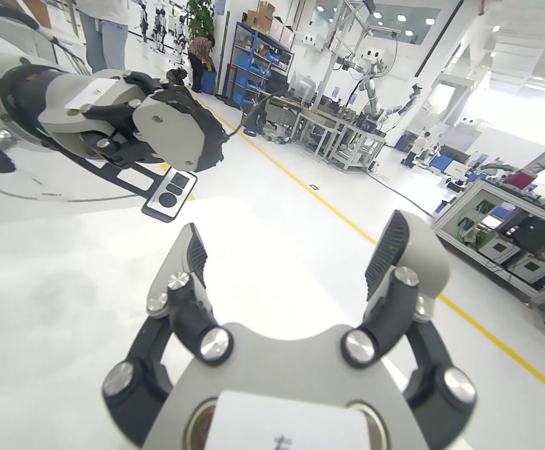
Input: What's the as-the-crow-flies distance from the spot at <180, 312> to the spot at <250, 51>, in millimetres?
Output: The spot at <180, 312> and the spot at <250, 51> sit about 5483 millimetres from each other.
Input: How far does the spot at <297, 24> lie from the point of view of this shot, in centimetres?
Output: Looking through the camera, the spot at <297, 24> is about 488.8 centimetres away.
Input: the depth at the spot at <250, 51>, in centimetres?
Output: The range from the camera to the spot at <250, 51> is 417.8 centimetres.
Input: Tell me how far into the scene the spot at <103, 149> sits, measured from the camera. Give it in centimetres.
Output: In this image, the depth of the spot at <103, 149> is roughly 13.1 centimetres.
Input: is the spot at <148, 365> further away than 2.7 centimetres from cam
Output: yes
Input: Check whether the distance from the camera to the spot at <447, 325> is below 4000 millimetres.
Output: yes
